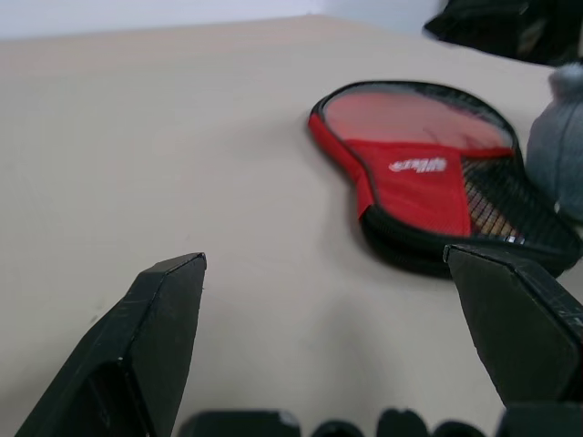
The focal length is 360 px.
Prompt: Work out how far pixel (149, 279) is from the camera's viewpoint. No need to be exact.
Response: 3 in.

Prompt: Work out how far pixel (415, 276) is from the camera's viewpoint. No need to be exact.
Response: 7 in.

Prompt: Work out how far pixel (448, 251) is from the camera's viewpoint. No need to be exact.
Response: 4 in.

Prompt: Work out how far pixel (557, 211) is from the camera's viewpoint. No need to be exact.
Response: 8 in.

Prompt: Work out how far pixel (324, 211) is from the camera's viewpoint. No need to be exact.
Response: 9 in.

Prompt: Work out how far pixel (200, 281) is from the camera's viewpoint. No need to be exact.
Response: 4 in.

